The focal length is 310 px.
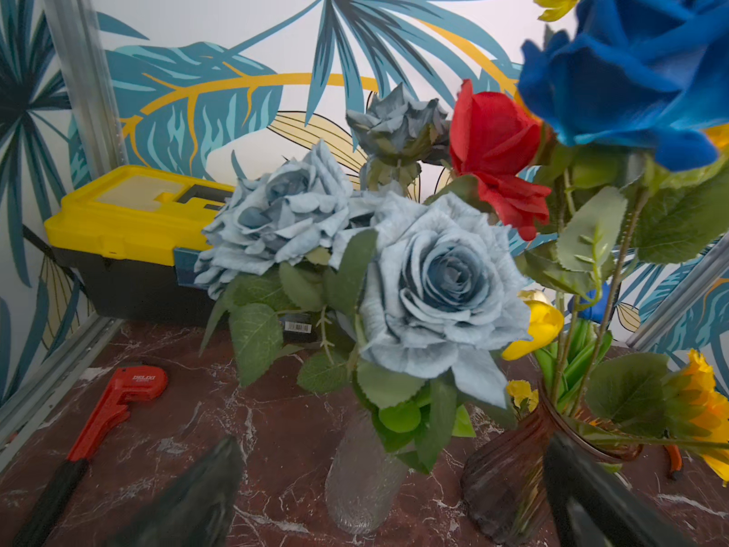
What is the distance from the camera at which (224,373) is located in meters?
0.474

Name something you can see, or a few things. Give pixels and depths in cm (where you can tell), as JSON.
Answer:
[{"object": "clear vase", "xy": [361, 478]}, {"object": "red pipe wrench", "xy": [111, 402], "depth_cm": 39.8}]

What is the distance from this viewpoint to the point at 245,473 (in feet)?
1.250

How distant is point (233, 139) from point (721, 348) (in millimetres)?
1069

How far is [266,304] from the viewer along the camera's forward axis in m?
0.181

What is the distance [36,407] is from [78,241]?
198 mm

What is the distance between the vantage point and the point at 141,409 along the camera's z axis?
416 millimetres

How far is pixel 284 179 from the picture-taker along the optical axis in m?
0.171

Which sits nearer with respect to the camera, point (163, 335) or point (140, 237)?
point (140, 237)

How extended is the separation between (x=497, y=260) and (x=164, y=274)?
453mm

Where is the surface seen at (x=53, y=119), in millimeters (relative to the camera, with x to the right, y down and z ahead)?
(-401, -188, 437)

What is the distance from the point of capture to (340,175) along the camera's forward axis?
0.569 ft

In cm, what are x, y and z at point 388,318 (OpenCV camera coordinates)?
(1.1, 1.8, 12.9)

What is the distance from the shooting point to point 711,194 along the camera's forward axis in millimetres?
158

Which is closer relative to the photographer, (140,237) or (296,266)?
(296,266)

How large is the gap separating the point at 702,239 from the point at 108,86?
0.679m

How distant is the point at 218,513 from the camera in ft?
0.284

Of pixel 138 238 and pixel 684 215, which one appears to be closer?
pixel 684 215
